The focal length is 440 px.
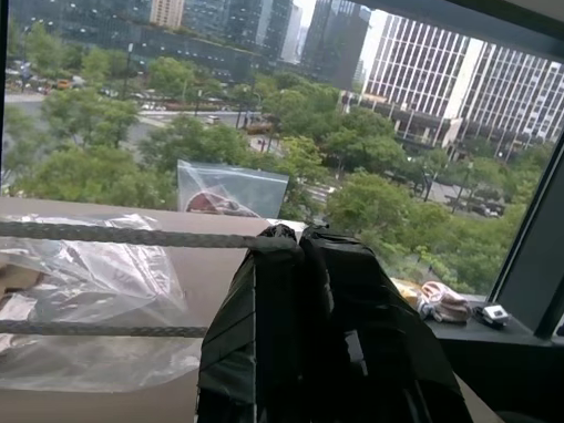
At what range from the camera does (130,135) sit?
2.851 feet

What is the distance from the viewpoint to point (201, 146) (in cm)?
92.2

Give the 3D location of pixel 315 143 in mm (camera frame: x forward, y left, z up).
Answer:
(1005, -74, 155)

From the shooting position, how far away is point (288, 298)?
68 millimetres

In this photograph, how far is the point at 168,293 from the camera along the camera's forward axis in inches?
14.27

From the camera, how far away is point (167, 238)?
4.15 inches

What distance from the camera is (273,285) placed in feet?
0.231

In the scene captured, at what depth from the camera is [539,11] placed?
2.818 feet

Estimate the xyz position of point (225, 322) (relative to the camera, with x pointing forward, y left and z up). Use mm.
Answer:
(68, 9, -17)

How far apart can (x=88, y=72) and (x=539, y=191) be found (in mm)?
1289

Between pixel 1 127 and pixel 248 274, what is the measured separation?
860mm

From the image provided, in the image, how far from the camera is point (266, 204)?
1006mm

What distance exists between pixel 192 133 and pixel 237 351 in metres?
0.886

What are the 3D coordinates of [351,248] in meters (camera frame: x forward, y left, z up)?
(0.081, -0.013, -0.007)

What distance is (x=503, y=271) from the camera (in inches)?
56.75
